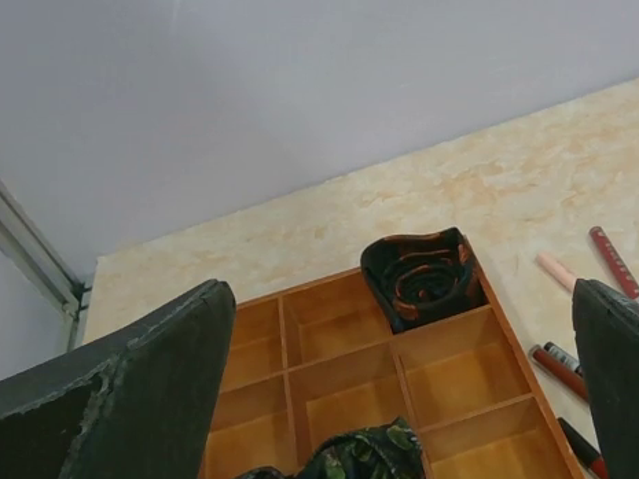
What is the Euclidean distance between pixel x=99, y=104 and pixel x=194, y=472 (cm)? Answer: Straight line: 56.1 centimetres.
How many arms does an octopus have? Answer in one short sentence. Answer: An octopus has eight arms.
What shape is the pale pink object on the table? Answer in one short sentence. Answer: It is long and thin, like a stick.
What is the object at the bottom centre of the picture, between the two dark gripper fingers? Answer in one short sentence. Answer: It is a bunched-up piece of dark, camouflage-patterned fabric.
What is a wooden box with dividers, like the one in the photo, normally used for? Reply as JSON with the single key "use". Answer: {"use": "keeping small items sorted and stored"}
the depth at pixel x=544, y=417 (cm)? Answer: 37.6 centimetres, roughly.
